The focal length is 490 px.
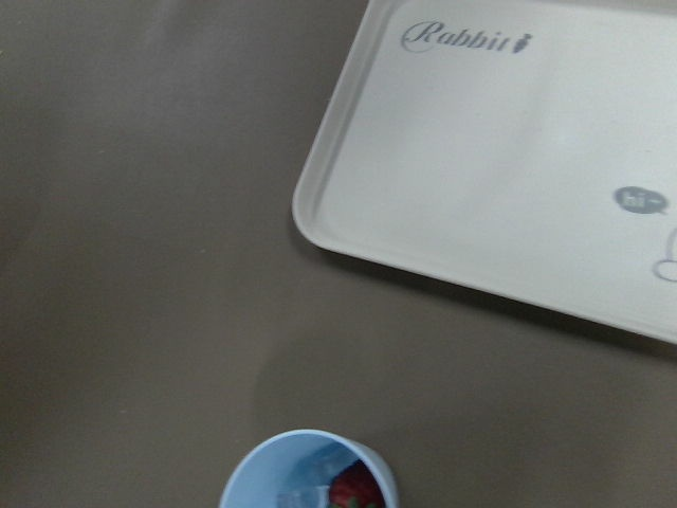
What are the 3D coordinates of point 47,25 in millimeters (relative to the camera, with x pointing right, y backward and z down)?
(-269, -448, -209)

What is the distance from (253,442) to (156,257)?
0.146m

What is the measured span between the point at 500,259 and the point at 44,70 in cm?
41.7

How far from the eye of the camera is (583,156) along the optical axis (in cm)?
30.0

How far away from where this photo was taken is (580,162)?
0.299 metres

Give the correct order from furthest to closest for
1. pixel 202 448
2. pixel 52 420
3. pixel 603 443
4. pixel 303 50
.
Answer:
pixel 303 50 → pixel 52 420 → pixel 202 448 → pixel 603 443

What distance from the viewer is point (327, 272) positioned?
1.037 ft

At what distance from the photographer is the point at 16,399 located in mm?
340

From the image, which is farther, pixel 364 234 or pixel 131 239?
pixel 131 239

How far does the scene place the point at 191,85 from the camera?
388 mm

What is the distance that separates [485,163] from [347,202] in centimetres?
9.2

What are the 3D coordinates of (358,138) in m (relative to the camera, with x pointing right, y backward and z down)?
(0.013, -0.339, -0.079)

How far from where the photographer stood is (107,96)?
405 millimetres

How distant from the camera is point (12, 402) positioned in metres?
0.340

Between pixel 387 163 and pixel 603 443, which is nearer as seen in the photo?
pixel 603 443

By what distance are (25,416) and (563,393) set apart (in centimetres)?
34.6

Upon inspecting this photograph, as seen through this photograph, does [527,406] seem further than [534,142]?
No

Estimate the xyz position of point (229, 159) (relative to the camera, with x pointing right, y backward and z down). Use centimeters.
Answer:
(-8.1, -35.9, -6.8)

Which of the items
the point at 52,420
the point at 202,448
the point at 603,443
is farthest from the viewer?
the point at 52,420

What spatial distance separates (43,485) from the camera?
317mm

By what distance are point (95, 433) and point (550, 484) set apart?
27.7 cm

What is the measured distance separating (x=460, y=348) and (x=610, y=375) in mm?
79

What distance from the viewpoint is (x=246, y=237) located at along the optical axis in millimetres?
337
